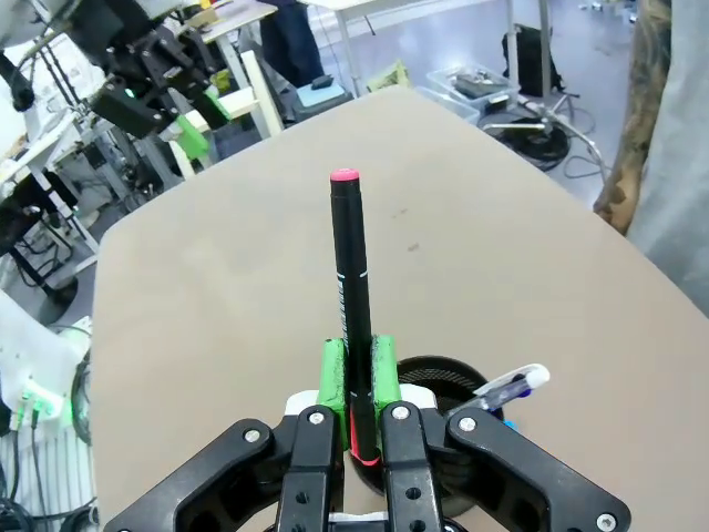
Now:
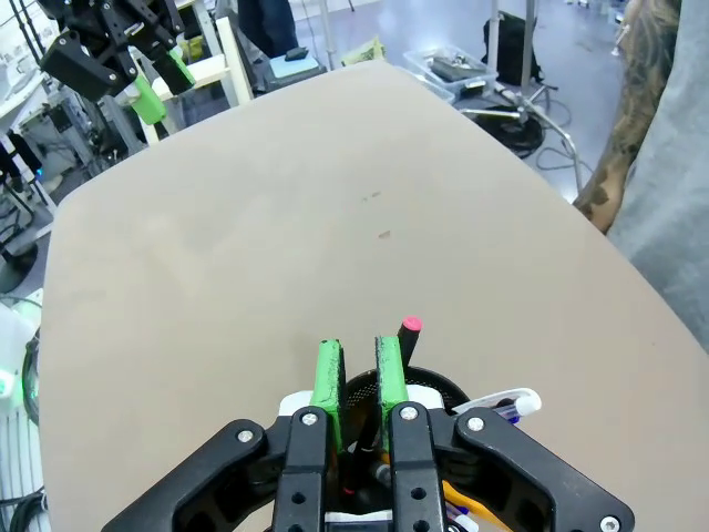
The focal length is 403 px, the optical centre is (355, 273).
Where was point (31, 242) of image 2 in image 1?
[71, 276]
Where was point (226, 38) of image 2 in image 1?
[252, 70]
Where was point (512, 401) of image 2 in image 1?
[523, 376]
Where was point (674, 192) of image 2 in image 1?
[684, 184]
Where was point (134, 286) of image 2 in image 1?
[181, 307]
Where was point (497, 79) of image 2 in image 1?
[520, 92]
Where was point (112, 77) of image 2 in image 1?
[156, 116]
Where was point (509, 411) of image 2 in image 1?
[522, 385]
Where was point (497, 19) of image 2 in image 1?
[514, 32]
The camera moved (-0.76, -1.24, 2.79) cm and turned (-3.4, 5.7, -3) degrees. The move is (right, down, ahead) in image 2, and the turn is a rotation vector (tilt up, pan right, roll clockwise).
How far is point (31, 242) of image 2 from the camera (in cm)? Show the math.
In image 1: (71, 276)
Lens distortion: too large to triangulate
Depth ≈ 181.3 cm
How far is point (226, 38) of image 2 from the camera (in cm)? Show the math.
In image 1: (252, 70)
Lens distortion: too large to triangulate
Depth ≈ 107.8 cm
